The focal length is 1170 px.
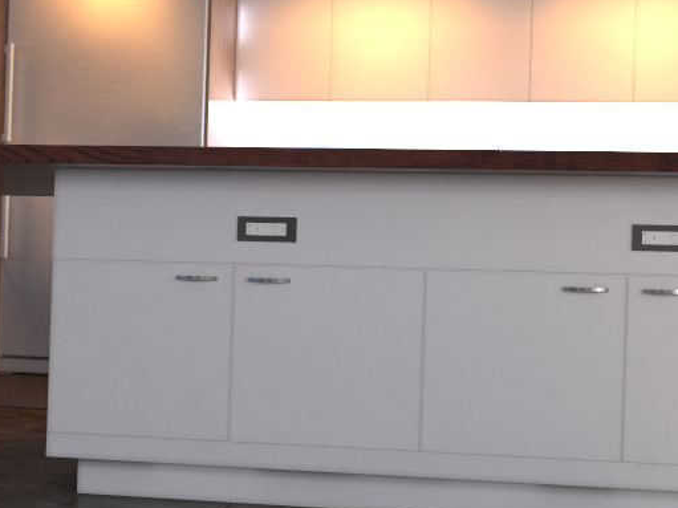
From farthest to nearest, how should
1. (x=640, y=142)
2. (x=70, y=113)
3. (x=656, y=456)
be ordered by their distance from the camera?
(x=640, y=142), (x=70, y=113), (x=656, y=456)

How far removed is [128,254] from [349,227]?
62cm

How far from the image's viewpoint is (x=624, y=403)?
3.05 metres

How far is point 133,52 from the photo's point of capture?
5.35 meters

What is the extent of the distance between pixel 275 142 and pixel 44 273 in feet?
4.72

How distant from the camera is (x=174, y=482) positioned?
324 centimetres

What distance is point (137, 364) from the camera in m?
3.20

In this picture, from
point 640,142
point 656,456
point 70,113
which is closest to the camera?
point 656,456

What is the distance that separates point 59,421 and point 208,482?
1.48ft

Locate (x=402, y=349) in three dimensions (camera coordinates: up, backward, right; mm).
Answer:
(-254, -3118, 168)

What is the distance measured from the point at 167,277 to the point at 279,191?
1.27 feet

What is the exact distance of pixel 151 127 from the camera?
17.5ft

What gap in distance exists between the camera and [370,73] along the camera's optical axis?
5.84 meters

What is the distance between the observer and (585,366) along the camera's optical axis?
3064 millimetres

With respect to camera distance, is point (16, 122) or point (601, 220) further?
point (16, 122)

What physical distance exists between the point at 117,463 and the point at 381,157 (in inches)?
44.6

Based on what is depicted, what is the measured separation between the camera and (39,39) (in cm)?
542

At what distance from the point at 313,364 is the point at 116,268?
24.0 inches

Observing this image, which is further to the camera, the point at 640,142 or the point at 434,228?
the point at 640,142

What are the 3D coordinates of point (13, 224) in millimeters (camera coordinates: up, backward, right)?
(136, -5412, -1513)

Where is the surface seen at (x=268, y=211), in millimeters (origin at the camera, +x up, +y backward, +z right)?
(114, -3174, -191)

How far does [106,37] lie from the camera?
211 inches

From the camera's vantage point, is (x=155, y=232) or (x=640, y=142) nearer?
(x=155, y=232)
